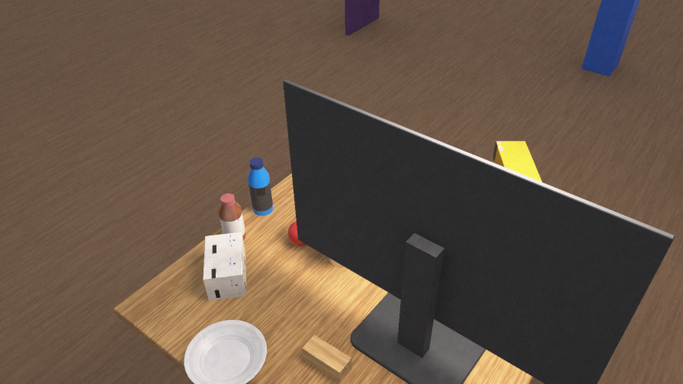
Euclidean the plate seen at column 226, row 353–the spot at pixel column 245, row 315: 9.5 centimeters.
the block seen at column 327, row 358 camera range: 98.8 centimeters.
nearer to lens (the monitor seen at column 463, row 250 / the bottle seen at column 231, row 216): The monitor.
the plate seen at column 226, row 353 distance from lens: 103.4 centimeters.
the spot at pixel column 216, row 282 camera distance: 110.3 centimeters.
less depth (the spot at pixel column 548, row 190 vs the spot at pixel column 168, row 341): The spot at pixel column 548, row 190.
